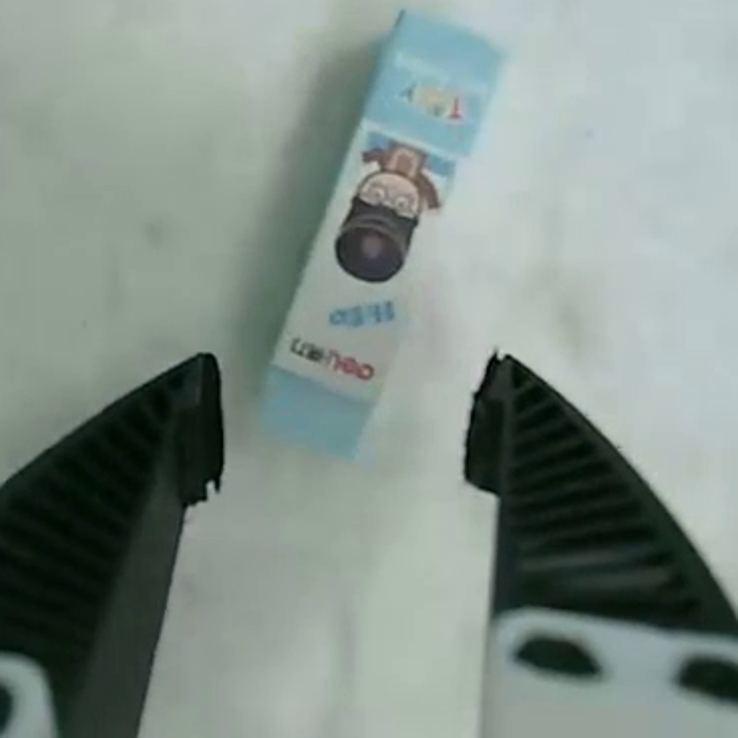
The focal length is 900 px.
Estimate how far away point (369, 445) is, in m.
0.149
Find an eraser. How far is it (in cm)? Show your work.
Position in the image: (435, 73)
Endpoints: (305, 444), (452, 27)
Size in the image = √((452 - 305)² + (444 - 27)²) = 442 px
Actual size ≈ 5.9 cm
Depth = focal length × actual size / size in the image = 900 × 5.9 / 442 = 12.0 cm
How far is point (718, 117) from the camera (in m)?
0.148
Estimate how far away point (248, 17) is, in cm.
14.9
